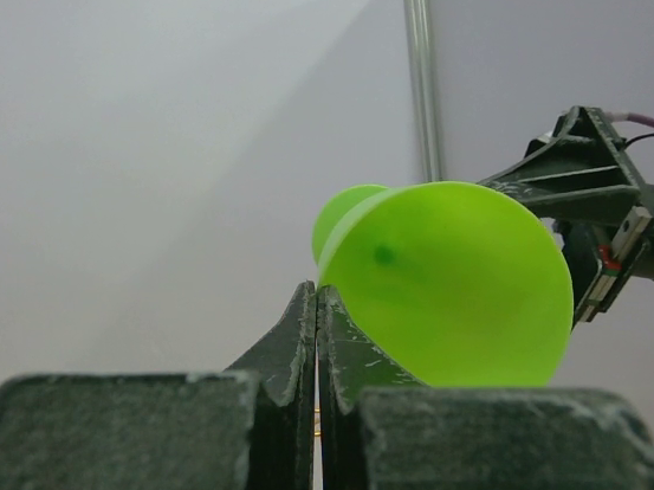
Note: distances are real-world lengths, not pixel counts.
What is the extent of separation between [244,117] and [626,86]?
531mm

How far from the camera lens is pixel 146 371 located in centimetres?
59.8

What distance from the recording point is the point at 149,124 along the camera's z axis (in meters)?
0.594

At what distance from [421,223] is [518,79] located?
689 millimetres

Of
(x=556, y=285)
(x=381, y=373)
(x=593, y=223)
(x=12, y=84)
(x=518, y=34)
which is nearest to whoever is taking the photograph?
(x=381, y=373)

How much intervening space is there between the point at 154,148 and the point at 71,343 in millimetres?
264

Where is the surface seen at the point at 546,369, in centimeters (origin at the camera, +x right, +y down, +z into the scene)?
(7.3, 4.2, 15.6)

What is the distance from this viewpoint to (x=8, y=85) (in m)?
0.501

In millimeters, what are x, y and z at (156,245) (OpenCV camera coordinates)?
(-225, 1, 603)

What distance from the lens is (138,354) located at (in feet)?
1.944

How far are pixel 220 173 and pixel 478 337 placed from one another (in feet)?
1.773

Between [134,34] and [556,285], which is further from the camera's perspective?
[134,34]

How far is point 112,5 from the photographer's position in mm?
562

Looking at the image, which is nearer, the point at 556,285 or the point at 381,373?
the point at 381,373

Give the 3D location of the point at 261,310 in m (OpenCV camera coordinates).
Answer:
(-0.098, 0.099, 0.698)

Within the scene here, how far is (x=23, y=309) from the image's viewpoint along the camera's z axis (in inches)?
20.30

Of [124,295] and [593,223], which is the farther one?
[124,295]

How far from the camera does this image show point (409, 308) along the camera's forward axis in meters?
0.187

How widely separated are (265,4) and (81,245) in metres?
0.444

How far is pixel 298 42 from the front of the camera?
0.728 metres

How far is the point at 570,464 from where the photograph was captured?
0.102 ft

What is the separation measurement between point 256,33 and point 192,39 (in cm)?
10.4

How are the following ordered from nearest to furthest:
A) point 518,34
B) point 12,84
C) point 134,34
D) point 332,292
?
point 332,292, point 12,84, point 134,34, point 518,34
